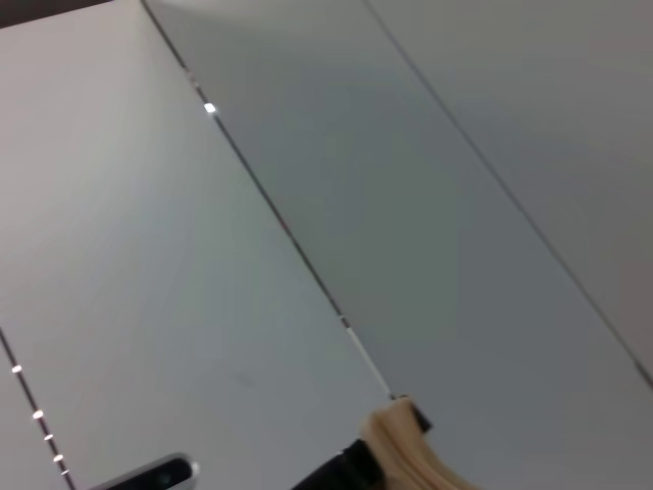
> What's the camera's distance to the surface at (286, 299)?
The distance from the camera to the surface at (286, 299) is 90.8cm.
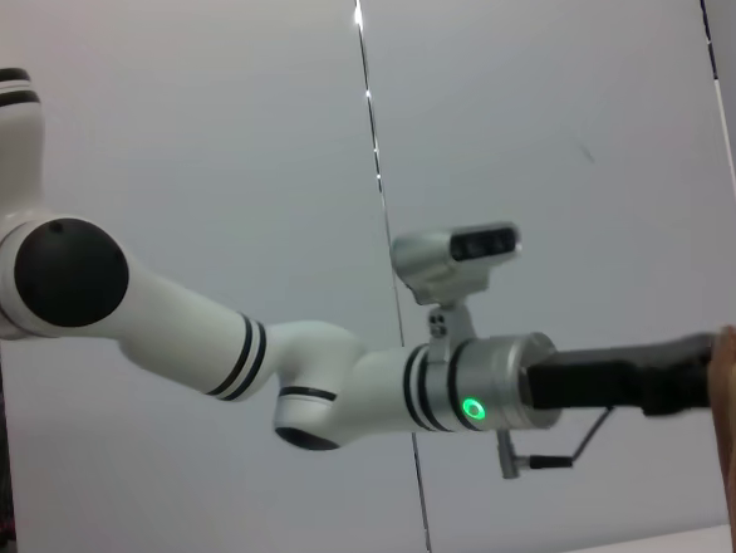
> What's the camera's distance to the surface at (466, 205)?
The distance from the camera to the surface at (466, 205) is 85.8cm.
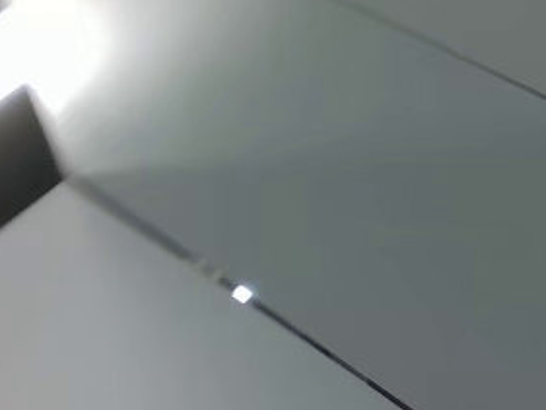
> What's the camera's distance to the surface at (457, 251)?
The distance from the camera to the surface at (457, 251) is 77.5cm.
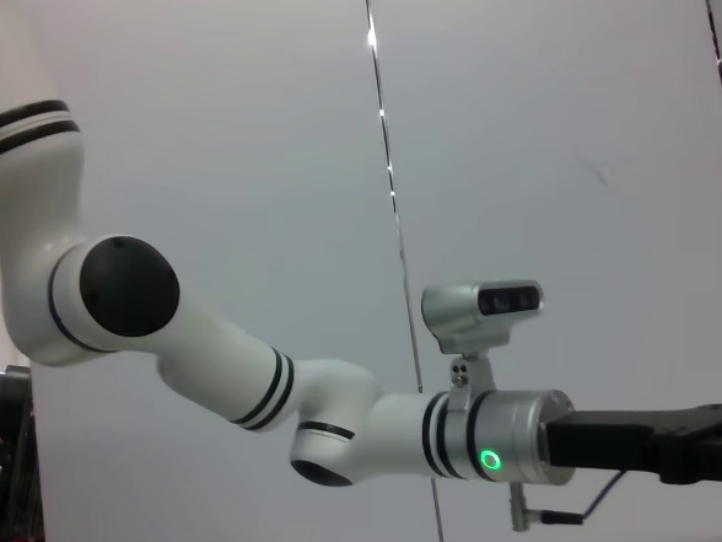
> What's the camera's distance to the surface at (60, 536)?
The distance from the camera to the surface at (60, 536) is 79.6cm.
